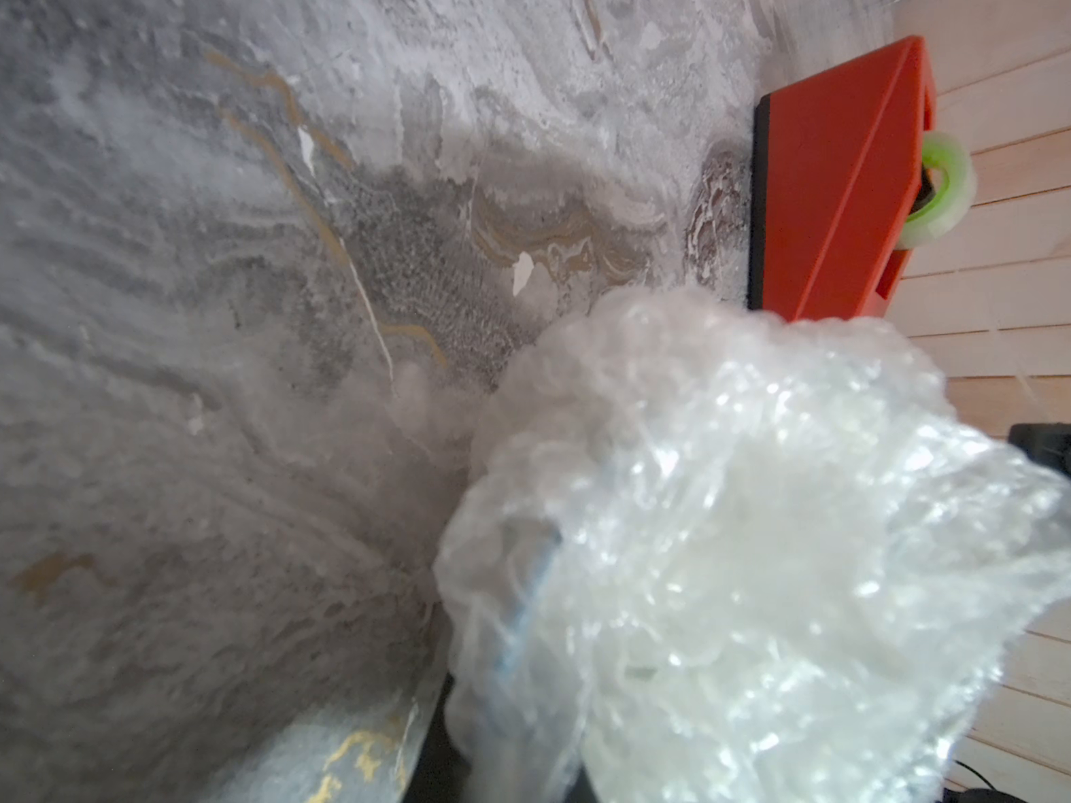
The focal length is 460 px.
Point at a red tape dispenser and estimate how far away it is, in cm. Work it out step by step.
Location: (838, 184)
Endpoints: (753, 175), (975, 183)
Size in pixels = √((975 − 753)² + (183 − 175)²) = 222 px
Real size ≈ 11.1 cm
Depth = focal length × real size ÷ size in pixels = 460 × 11.1 ÷ 222 = 23.0 cm
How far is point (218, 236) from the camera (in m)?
0.081
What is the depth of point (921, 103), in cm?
19.9
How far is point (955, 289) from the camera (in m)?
0.549
